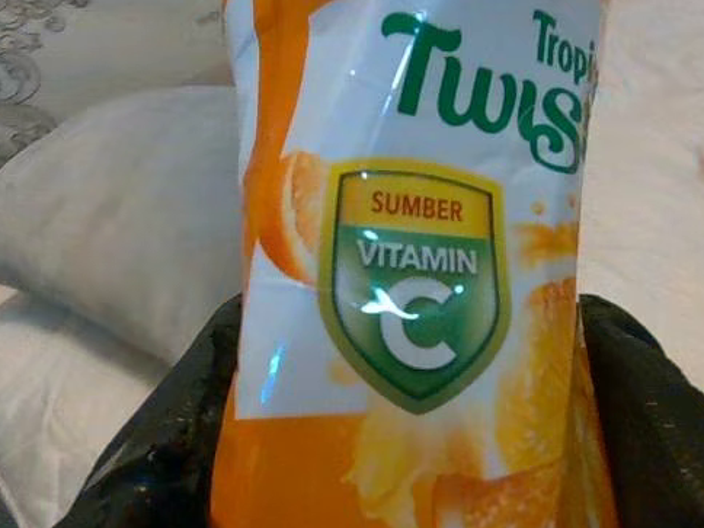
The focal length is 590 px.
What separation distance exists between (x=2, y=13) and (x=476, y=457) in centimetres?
80.3

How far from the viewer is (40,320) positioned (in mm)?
530

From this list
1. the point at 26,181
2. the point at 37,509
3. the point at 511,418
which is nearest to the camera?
the point at 511,418

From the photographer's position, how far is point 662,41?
2.174 ft

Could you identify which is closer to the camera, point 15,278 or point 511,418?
point 511,418

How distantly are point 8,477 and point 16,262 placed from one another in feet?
0.511

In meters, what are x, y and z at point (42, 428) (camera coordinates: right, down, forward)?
(-0.224, 0.119, 0.432)

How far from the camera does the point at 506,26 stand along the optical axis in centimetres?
6.6

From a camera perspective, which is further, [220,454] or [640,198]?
[640,198]

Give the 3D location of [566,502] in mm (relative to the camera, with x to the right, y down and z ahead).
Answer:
(23, 26, 62)

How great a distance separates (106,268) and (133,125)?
0.417 feet

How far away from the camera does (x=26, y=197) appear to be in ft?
1.451

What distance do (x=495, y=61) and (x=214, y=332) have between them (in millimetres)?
47

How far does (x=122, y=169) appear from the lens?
1.284 feet

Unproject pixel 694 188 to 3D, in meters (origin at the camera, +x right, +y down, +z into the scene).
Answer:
(0.245, -0.054, 0.418)

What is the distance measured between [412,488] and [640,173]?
462 mm

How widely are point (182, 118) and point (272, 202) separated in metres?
0.373

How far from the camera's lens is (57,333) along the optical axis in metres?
0.501

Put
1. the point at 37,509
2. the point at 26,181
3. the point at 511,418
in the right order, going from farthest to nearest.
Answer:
the point at 26,181, the point at 37,509, the point at 511,418

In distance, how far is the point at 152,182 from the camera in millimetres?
367

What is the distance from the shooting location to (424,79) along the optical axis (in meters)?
0.063

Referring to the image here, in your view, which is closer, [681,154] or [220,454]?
[220,454]

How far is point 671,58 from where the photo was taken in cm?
61.8
